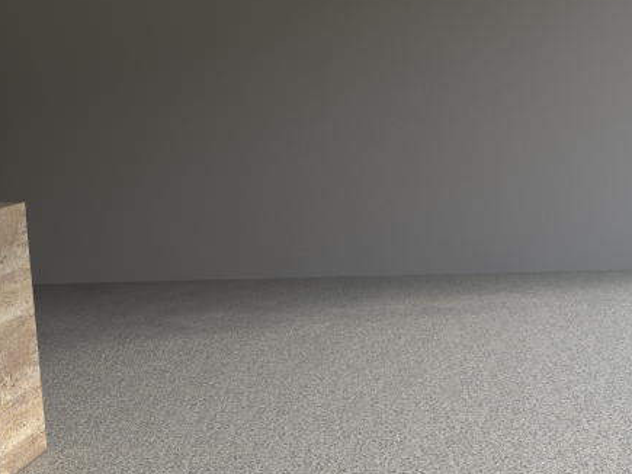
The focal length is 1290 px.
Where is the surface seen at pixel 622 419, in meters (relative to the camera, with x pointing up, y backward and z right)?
(-0.51, -3.61, 0.86)

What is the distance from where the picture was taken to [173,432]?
3.70 metres

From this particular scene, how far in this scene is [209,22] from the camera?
6587 millimetres

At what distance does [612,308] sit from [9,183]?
329 centimetres

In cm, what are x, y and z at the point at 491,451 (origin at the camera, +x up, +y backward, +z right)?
(-56, -336, 46)

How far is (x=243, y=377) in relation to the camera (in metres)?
4.38

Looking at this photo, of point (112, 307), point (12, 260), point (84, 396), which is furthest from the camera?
point (112, 307)

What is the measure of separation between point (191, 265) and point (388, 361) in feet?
7.95

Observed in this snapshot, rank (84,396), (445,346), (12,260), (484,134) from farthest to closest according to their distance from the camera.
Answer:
(484,134)
(445,346)
(84,396)
(12,260)

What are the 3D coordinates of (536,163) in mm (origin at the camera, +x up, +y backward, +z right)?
(357, -6403, 1086)

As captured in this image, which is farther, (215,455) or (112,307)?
(112,307)

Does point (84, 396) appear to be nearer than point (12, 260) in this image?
No

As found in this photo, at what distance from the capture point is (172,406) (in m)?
4.02

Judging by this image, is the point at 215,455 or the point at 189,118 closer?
the point at 215,455

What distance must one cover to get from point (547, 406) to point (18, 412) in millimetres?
1532

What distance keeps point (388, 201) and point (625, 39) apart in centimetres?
137

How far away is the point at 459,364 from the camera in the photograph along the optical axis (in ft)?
14.5

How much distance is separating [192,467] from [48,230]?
374 cm

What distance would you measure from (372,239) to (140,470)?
338 centimetres

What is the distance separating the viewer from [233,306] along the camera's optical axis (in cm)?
588

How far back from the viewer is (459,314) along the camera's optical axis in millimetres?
5375

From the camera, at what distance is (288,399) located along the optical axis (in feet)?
13.3

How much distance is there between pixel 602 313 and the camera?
17.2 feet
